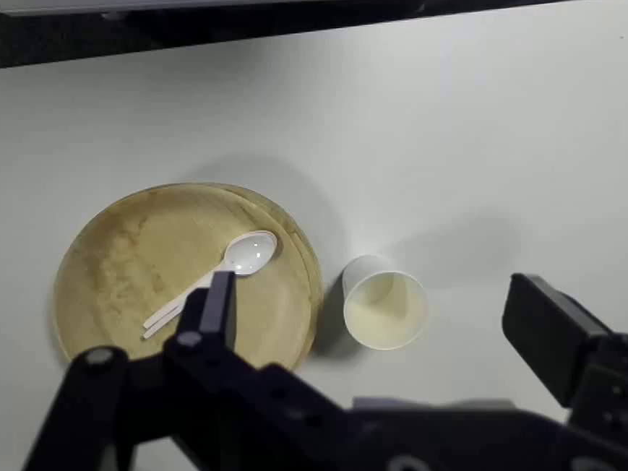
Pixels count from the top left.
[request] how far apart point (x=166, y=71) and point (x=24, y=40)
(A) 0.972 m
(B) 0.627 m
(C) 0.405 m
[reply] (A)
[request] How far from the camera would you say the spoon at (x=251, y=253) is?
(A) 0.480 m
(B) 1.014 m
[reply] (A)
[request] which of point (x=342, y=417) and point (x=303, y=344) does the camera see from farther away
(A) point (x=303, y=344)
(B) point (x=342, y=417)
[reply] (A)
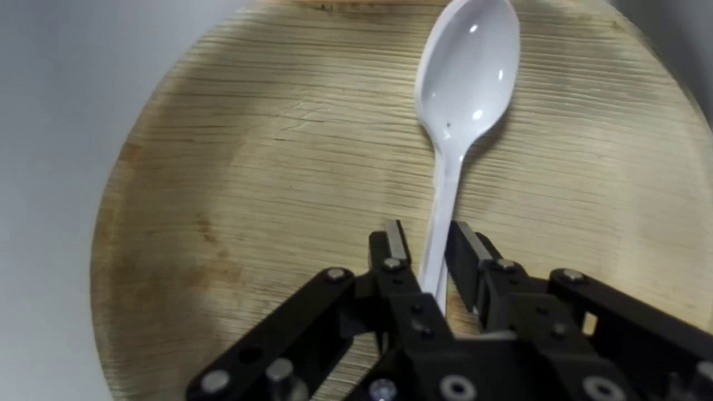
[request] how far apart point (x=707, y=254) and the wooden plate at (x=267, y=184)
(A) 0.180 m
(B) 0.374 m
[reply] (A)
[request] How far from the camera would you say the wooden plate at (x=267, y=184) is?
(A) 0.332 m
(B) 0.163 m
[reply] (B)
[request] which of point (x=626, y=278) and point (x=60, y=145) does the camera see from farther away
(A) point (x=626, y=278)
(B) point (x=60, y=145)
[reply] (B)
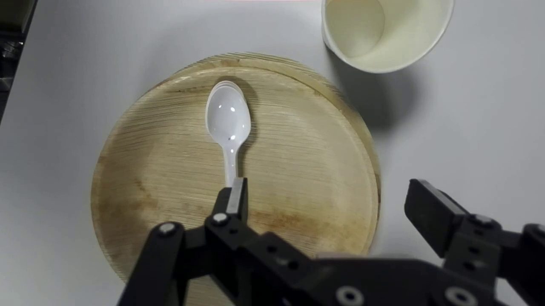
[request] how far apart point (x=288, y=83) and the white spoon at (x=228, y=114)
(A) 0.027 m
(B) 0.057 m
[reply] (B)
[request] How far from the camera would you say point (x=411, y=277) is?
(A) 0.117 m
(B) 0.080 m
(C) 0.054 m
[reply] (B)
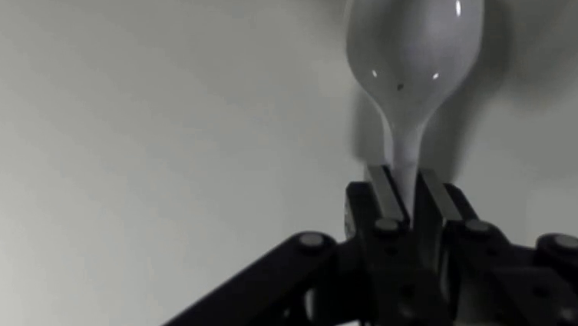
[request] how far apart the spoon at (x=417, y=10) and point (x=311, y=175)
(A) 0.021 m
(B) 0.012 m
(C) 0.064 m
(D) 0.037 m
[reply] (C)
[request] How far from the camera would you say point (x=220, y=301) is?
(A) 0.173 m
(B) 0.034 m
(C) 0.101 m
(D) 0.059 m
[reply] (C)
